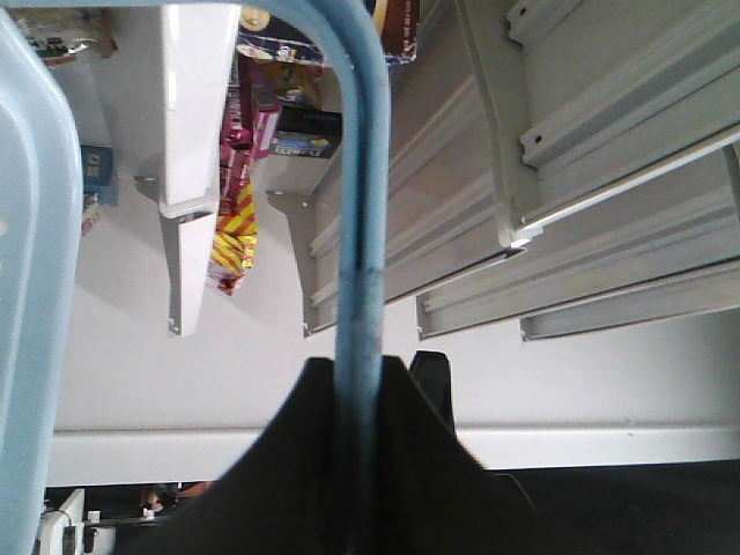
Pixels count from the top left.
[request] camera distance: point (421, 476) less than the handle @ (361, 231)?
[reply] yes
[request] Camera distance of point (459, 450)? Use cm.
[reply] around 8.4 centimeters
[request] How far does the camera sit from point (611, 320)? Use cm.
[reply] around 124.9 centimeters
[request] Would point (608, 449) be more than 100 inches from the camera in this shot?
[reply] no
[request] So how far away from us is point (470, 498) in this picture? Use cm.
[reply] around 7.1 centimeters
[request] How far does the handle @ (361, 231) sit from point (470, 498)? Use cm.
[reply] around 4.7 centimeters
